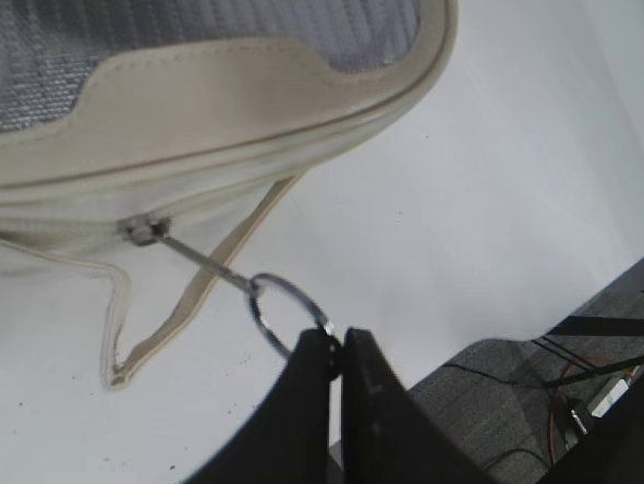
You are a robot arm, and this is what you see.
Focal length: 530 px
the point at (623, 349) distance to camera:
1359 mm
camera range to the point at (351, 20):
160 mm
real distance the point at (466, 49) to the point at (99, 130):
302 mm
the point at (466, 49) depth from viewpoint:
368 mm
